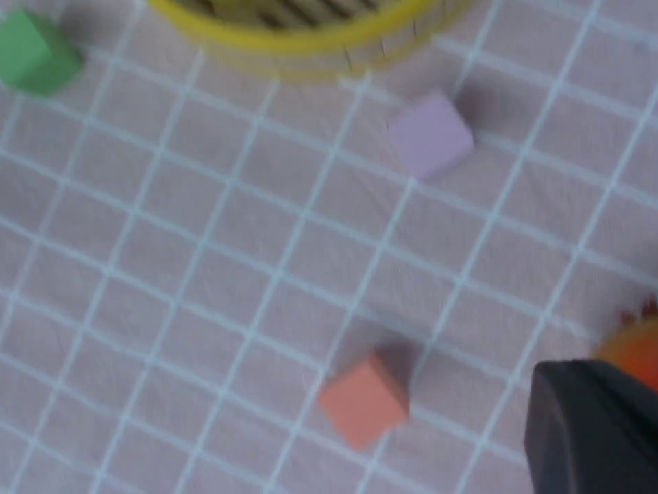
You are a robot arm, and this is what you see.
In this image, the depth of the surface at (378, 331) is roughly 0.360 m.
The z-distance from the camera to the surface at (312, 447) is 0.368 m.
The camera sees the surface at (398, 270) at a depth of 0.358 m.
